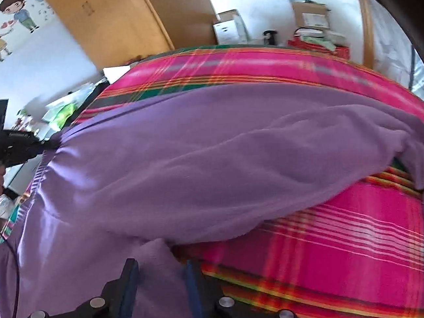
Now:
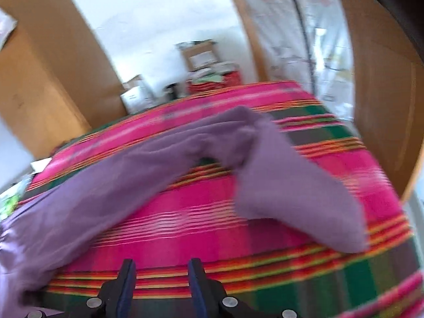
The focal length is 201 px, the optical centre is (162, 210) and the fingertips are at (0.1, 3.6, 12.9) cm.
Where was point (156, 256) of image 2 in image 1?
[360, 283]
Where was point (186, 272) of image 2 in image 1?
[383, 314]
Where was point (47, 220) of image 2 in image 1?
[143, 144]
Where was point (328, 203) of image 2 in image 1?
out of view
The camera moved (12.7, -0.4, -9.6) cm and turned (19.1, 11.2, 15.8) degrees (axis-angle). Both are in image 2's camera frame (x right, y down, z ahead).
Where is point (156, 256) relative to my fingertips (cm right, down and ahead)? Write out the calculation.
In image 1: (360, 283)
Lens distortion: too large to triangulate
Depth ≈ 17.9 cm
Right of the camera = (x - centre x) × depth / focal length = (156 - 162) × 17.9 / 201 = -0.5 cm
Down from the camera = (y - centre y) × depth / focal length = (256 - 210) × 17.9 / 201 = 4.1 cm
From the fingertips = (right, down, depth) - fingertips = (-0.5, 4.1, 17.9) - (0.1, 3.6, 12.9) = (-0.6, 0.5, 5.0) cm
Would the fingertips close on that exact spot? no
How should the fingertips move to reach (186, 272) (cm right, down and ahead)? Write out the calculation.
In image 1: (383, 314)
Lens distortion: too large to triangulate
Depth ≈ 15.7 cm
Right of the camera ≈ 2.0 cm
Down from the camera ≈ 5.0 cm
From the fingertips = (right, down, depth) - fingertips = (2.0, 5.0, 15.7) - (0.1, 3.6, 12.9) = (1.9, 1.4, 2.8) cm
Would the fingertips close on that exact spot? no
